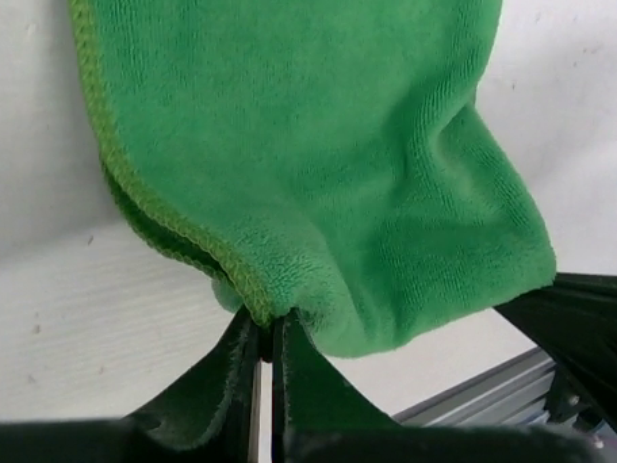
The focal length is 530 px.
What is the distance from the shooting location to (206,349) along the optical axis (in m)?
0.222

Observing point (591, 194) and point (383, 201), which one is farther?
point (591, 194)

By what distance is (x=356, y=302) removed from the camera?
0.179m

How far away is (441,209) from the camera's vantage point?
19.5 cm

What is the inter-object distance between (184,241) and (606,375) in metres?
0.152

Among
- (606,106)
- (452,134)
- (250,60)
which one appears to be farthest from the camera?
(606,106)

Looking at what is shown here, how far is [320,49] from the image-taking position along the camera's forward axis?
0.573 feet

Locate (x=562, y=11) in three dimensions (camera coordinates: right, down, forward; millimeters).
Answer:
(121, -105, 249)

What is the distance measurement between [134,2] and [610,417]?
20.2 centimetres

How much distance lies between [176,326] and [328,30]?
0.409ft

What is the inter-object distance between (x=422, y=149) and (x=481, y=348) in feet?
0.647

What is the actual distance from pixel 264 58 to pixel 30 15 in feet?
0.220

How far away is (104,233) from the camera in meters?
0.176

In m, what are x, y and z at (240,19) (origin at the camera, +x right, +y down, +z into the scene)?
(-0.021, -0.064, 0.157)

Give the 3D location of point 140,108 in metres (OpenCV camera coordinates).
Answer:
(-0.049, -0.035, 0.151)

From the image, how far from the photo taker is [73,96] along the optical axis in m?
0.152

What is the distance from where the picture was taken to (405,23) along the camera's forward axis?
186 millimetres

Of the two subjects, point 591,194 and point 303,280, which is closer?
point 303,280

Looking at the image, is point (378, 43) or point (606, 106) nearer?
point (378, 43)

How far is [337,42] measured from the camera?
177 millimetres

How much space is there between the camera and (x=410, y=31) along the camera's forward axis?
0.188 m

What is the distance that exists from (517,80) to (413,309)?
0.451 ft

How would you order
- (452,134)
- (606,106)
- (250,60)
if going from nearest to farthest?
(250,60) → (452,134) → (606,106)
